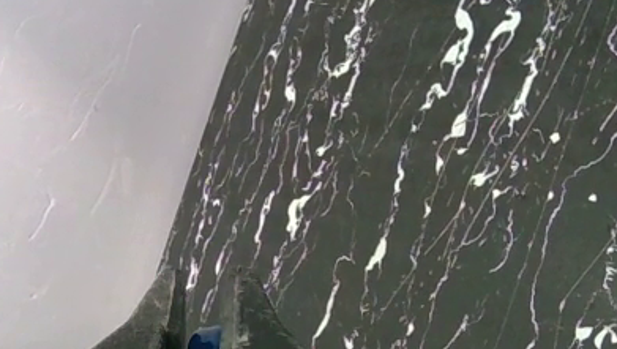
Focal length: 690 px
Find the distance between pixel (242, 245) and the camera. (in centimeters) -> 67.8cm
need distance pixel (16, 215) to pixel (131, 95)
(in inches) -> 7.8in
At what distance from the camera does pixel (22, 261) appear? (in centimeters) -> 77.9cm
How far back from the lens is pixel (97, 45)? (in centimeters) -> 79.7cm
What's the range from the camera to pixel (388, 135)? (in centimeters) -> 55.0cm
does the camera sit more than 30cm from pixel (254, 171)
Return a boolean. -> true
